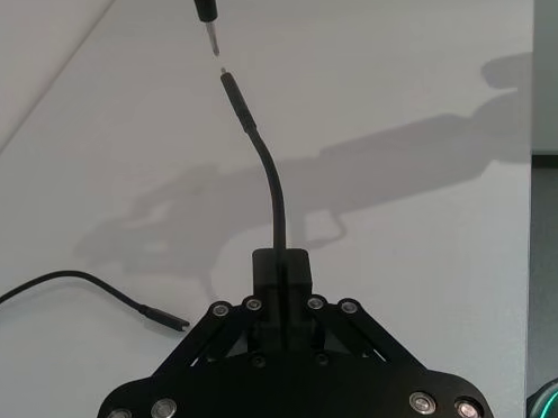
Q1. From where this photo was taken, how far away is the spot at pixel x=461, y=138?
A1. Close to 14.1 inches.

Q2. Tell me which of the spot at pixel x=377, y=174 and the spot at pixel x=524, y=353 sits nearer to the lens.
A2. Should be the spot at pixel x=524, y=353.

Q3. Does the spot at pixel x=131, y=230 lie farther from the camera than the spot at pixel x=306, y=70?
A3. no

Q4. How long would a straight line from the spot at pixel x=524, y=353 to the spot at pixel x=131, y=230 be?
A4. Around 10.9 inches.

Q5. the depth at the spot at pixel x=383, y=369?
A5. Somewhere near 4.3 inches.

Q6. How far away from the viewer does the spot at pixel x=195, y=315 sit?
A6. It's roughly 11.4 inches from the lens.

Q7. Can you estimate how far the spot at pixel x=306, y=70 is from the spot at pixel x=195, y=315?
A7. Approximately 11.1 inches.

